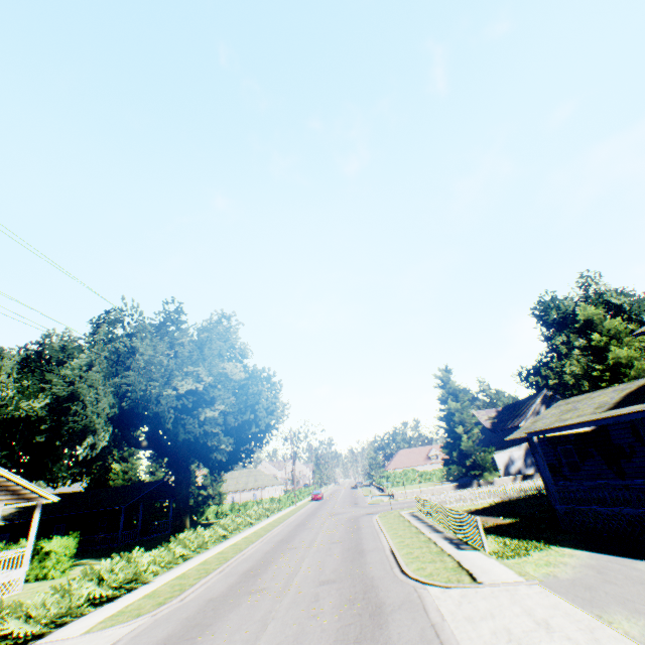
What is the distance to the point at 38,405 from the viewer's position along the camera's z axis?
38219 millimetres

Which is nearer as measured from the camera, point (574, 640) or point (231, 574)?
point (574, 640)

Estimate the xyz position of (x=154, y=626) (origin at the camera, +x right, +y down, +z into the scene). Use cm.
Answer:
(-537, 972, 1032)

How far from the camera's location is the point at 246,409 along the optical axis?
30.9 meters

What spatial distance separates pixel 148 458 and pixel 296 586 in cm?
1931

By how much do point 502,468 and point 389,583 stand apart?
41.2m

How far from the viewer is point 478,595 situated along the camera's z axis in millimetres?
9219

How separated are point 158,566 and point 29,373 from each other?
142 feet

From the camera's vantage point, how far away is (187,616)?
1080 cm

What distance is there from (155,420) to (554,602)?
1007 inches

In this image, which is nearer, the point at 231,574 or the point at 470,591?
the point at 470,591

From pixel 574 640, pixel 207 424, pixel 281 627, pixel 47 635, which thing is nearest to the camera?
pixel 574 640

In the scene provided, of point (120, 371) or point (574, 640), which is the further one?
point (120, 371)

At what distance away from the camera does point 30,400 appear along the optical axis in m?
36.3

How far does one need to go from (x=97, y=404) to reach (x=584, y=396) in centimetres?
3737

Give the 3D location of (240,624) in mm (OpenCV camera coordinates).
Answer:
(-2441, 8972, 9586)

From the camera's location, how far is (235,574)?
1532cm

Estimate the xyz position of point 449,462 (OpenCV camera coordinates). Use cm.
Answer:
(1704, 1865, 4309)

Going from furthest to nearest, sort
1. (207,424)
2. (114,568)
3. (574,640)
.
(207,424), (114,568), (574,640)

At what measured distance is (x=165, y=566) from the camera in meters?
17.8

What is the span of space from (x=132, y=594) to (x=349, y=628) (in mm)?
11334

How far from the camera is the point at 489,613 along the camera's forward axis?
8.06 m

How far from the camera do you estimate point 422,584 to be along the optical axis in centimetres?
1076
